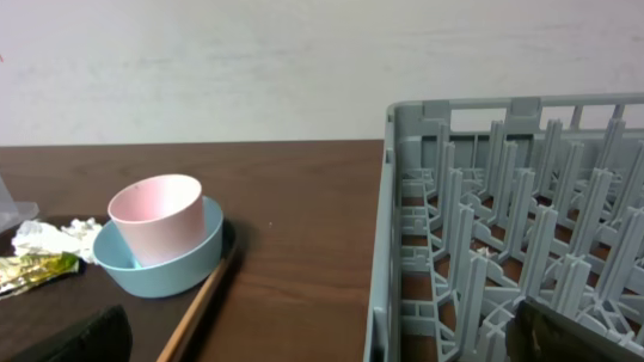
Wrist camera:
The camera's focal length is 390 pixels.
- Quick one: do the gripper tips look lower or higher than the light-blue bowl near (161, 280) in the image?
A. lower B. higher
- A
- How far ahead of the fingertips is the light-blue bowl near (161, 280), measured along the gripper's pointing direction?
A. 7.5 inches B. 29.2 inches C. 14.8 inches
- A
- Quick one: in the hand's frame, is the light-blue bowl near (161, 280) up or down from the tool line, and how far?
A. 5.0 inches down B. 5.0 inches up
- A
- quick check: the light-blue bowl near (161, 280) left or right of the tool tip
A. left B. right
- A
